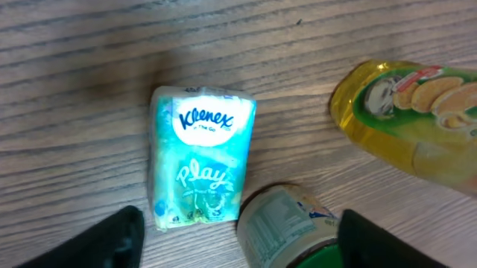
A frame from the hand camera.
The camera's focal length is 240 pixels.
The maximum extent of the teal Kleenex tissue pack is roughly 0.072 m.
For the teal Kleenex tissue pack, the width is 0.050 m.
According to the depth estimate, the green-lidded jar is 0.137 m from the camera.
